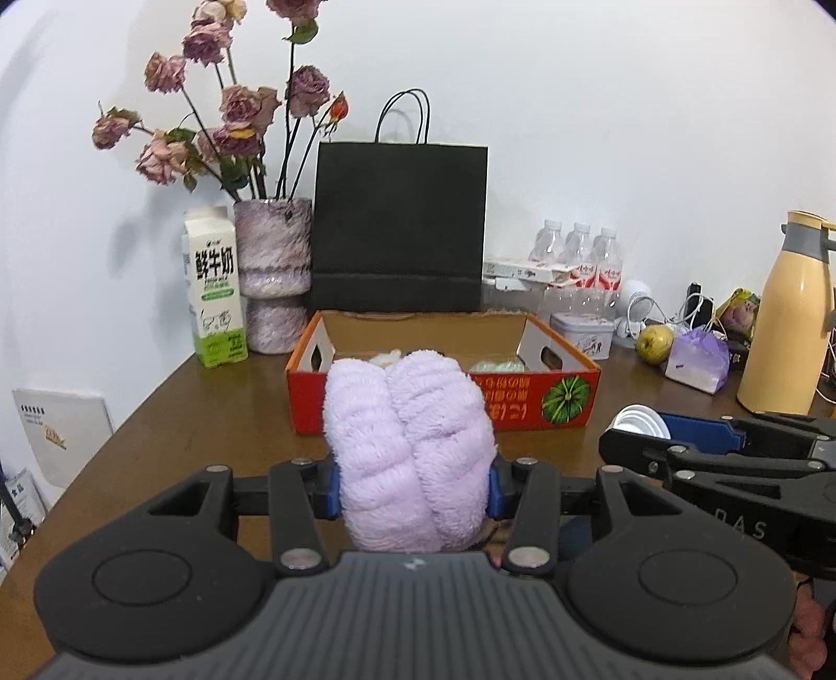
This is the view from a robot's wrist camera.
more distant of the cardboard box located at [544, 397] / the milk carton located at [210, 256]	milk carton
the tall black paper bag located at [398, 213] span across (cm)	24.8
